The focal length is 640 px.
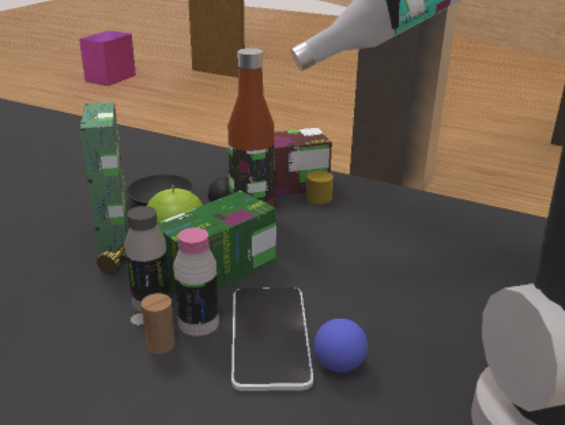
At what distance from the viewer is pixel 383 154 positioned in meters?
2.15

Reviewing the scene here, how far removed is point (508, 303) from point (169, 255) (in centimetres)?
36.6

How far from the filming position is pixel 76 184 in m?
0.97

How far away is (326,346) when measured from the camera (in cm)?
58.9

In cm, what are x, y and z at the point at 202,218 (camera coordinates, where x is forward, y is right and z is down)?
(72.8, -9.2, 0.7)

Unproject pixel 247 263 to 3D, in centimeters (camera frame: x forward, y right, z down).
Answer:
(75.2, -4.2, 6.1)

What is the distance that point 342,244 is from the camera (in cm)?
82.5

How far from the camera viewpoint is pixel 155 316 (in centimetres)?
60.8

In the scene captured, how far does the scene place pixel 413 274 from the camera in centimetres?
76.6

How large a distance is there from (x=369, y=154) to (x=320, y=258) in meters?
1.40

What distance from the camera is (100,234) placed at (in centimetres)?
78.2

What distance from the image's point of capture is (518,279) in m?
0.76

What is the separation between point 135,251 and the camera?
653 millimetres

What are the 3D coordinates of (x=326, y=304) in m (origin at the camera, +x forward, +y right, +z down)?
(0.709, 0.049, 0.103)
